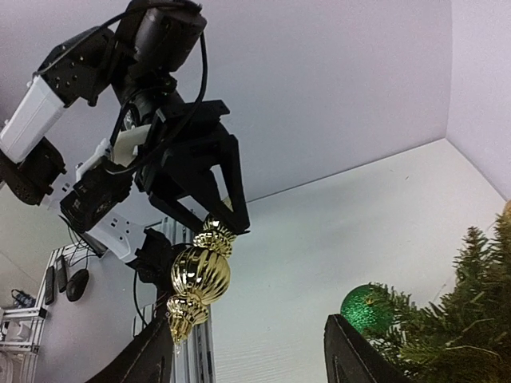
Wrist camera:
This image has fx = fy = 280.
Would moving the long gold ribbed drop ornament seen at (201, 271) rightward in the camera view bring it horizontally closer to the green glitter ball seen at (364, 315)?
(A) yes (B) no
(A)
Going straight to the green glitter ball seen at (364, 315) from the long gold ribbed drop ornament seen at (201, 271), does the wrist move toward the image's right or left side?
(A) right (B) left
(A)
